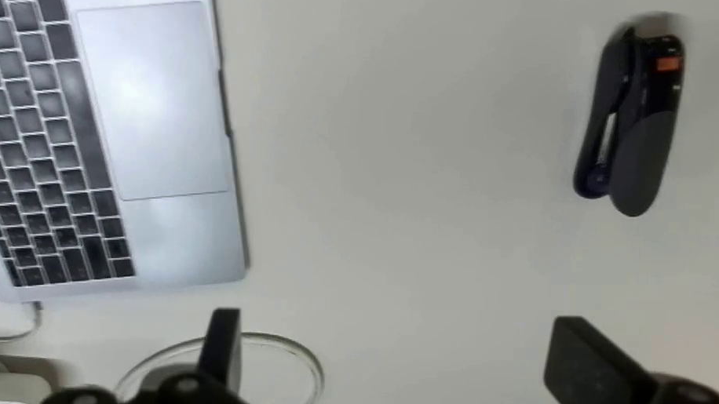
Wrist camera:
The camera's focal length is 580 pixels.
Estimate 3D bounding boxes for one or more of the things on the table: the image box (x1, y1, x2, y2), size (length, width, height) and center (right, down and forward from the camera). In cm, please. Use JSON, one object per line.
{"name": "black stapler", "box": [574, 27, 684, 217], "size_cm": [12.6, 3.7, 5.9], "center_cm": [19.8, -5.8, 47.1]}

